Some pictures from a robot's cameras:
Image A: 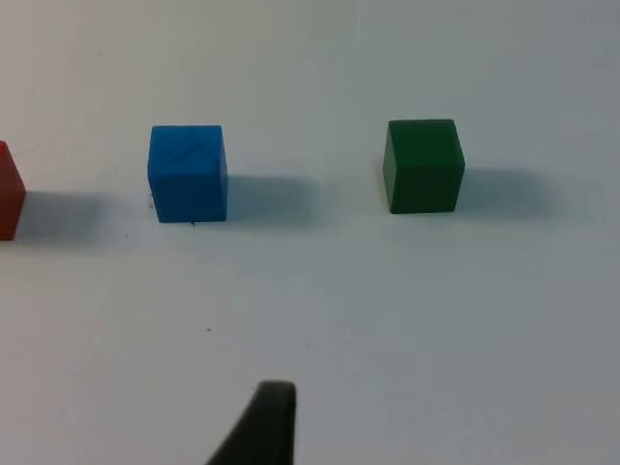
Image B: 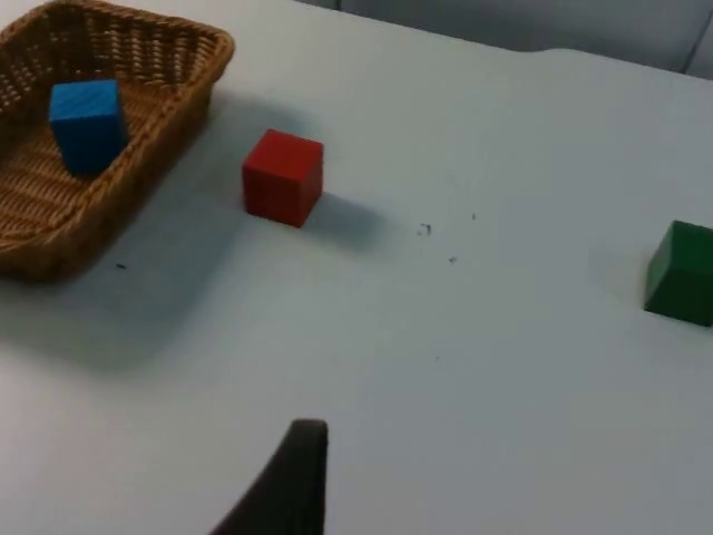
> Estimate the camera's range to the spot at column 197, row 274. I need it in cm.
Approximately 50.7cm.
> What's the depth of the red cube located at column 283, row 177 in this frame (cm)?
Approximately 50.8cm.
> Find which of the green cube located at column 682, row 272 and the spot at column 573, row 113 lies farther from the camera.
The spot at column 573, row 113.
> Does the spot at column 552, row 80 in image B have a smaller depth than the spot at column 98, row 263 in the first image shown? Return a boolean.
False
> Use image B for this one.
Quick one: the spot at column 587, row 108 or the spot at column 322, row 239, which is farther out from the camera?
The spot at column 587, row 108.
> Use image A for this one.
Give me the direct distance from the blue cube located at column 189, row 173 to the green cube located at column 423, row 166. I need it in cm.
Approximately 16.0cm.
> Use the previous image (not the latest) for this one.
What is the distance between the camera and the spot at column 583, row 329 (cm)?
Approximately 45.3cm.
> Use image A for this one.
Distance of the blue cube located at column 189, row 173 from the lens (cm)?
Approximately 47.5cm.
